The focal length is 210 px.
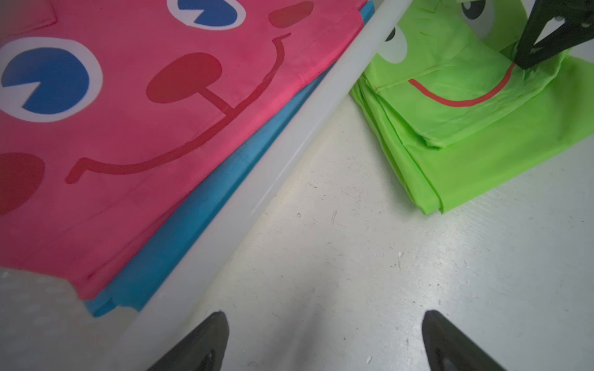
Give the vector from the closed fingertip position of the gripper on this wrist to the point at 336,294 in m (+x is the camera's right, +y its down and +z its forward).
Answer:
(0.024, 0.025, 0.066)

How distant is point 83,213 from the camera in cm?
12.1

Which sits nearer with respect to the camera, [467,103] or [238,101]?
[238,101]

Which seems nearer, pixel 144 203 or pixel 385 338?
pixel 144 203

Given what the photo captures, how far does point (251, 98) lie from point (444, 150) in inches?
6.67

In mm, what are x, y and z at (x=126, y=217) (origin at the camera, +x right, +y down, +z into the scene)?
(-105, 15, 122)

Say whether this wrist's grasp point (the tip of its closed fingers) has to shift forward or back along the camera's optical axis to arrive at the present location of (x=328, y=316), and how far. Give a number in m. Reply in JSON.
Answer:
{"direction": "forward", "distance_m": 0.062}

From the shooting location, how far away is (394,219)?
0.179 m

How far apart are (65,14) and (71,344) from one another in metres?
0.231

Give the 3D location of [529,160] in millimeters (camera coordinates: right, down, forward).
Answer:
(201, -25, 186)

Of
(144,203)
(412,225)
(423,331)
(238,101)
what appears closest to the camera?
(423,331)

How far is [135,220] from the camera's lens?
12.2cm

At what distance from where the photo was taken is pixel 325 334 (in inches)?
6.05

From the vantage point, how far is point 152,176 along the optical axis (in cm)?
13.0

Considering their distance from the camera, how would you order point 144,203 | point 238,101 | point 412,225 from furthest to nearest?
1. point 412,225
2. point 238,101
3. point 144,203

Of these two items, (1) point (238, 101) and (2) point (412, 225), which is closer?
(1) point (238, 101)

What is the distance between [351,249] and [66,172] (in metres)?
0.198

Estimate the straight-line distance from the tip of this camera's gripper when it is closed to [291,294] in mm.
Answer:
71

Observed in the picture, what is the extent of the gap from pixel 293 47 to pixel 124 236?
0.572 ft

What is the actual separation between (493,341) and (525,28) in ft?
0.875

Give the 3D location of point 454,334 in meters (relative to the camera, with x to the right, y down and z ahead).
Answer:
(0.052, 0.047, 0.072)

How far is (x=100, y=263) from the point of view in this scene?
115 mm

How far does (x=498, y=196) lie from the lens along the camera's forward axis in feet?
0.615

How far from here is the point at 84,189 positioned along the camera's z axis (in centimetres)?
12.5

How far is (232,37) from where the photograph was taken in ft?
0.563

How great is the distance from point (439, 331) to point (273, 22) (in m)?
0.228

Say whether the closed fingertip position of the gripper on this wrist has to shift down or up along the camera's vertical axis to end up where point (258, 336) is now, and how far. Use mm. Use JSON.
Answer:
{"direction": "down", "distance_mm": 50}
